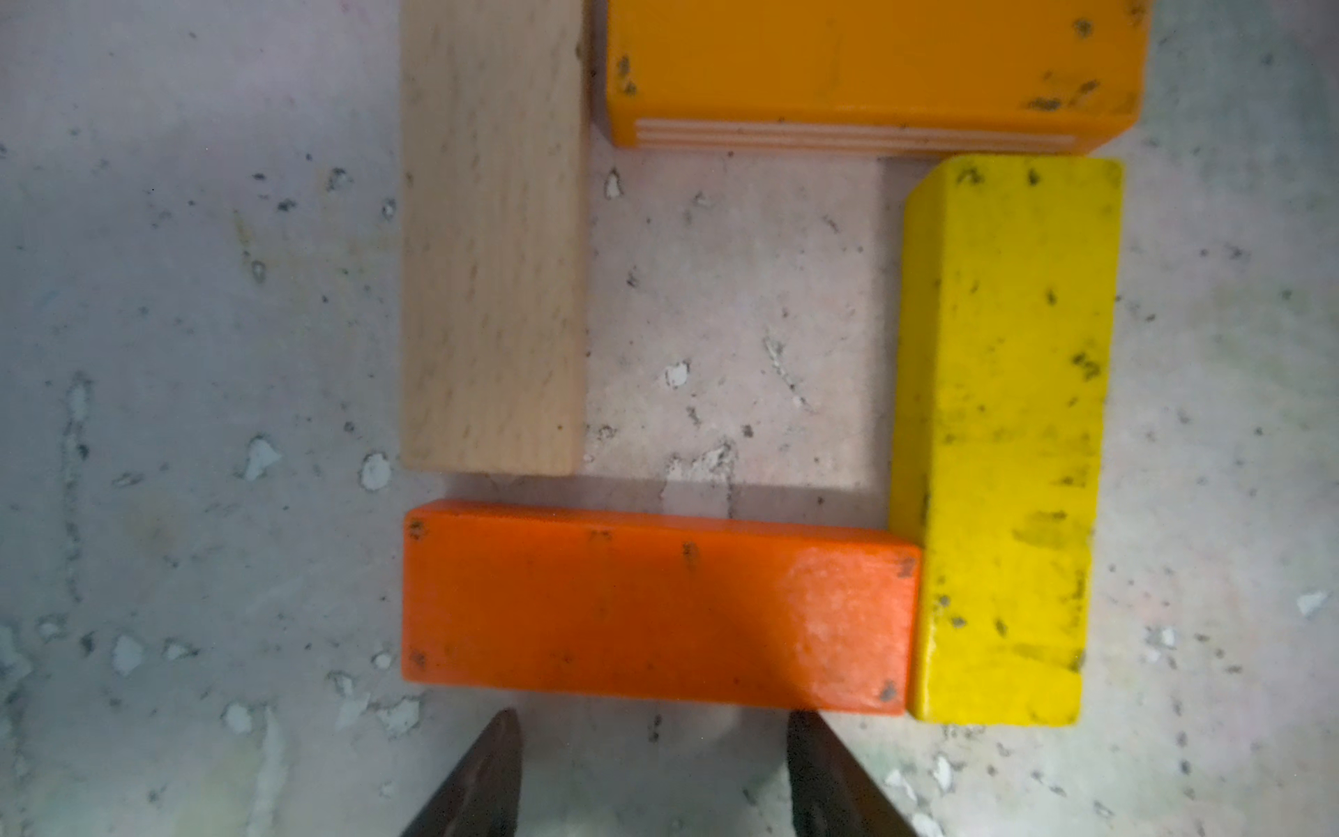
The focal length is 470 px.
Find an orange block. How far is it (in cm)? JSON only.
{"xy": [651, 600], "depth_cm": 8.1}
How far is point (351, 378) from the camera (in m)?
0.089
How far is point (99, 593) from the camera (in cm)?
9.1
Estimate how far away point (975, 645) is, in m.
0.080
